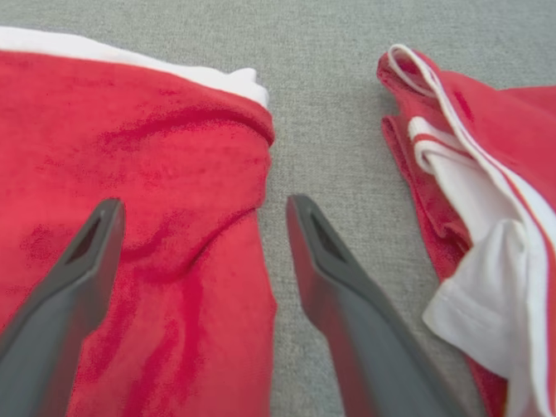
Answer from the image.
the point at <408, 251> z-depth (cm): 16
distance from the point at <529, 108> to the point at <499, 332> (cm): 10
the point at <499, 332> or the point at <529, 108> farther away: point at <529, 108>
the point at <188, 42> rearward offset from the point at <34, 337> (cm): 15
estimated 3D distance, the point at <408, 251> to the point at <138, 8> (cm): 20
